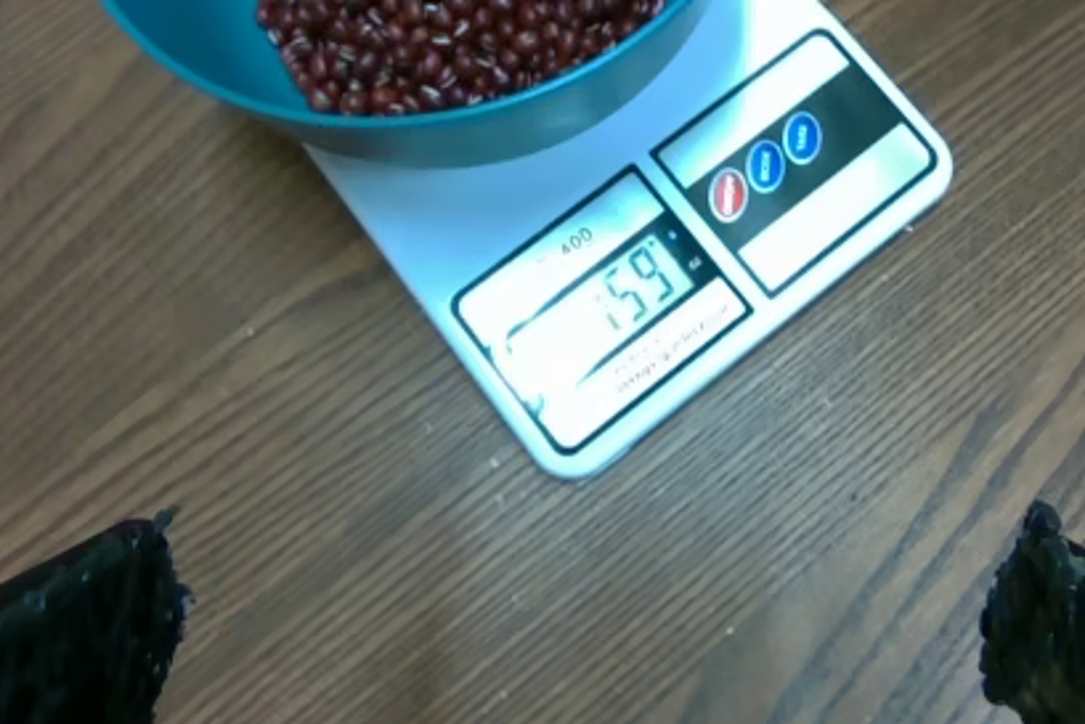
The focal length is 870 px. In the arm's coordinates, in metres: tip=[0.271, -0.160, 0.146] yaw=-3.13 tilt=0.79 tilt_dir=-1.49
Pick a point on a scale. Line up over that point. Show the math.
Scale: at (606, 261)
Where the gripper would land: (632, 568)
Error right in the image ≈ -0.007 m
Error up in the image ≈ 0.084 m
Image right, in the arm's axes = (cos(yaw), sin(yaw)) = (cos(-3.13), sin(-3.13)) = (-1.000, -0.012)
Image up, in the arm's axes = (-sin(yaw), cos(yaw)) = (0.012, -1.000)
Move = error right · image right + error up · image up = -0.007 · (-1.000, -0.012) + 0.084 · (0.012, -1.000) = (0.008, -0.084) m
Goal = tip + move = (0.271, -0.160) + (0.008, -0.084) = (0.279, -0.244) m
Distance to move = √(0.008² + (-0.084)²) = 0.084 m
Lined up already (within 0.02 m)? 0.084 ≥ 0.02, so no
